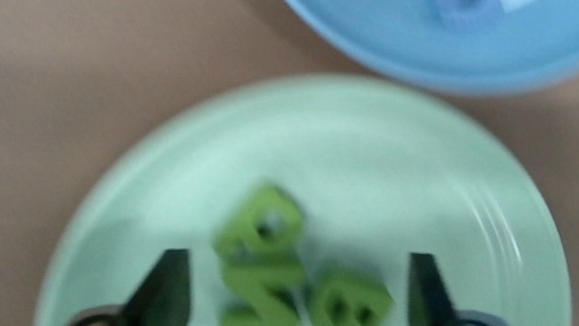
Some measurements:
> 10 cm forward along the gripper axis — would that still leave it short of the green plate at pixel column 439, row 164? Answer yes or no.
no
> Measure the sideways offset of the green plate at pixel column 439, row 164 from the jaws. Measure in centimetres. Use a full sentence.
The left-right offset of the green plate at pixel column 439, row 164 with respect to the end effector is 5.4 cm to the right.
